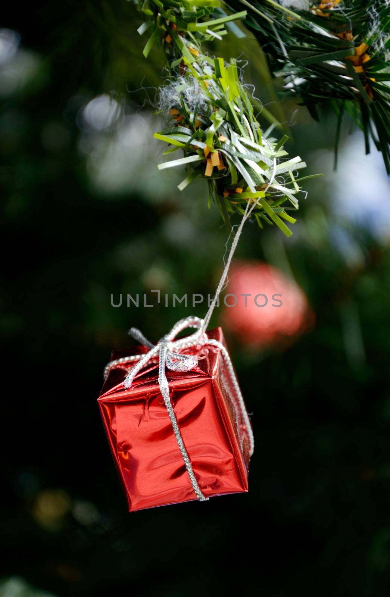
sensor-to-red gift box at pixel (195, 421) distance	10.2 cm.
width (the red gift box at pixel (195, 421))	2.9 cm.
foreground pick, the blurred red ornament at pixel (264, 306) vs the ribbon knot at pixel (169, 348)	The ribbon knot.
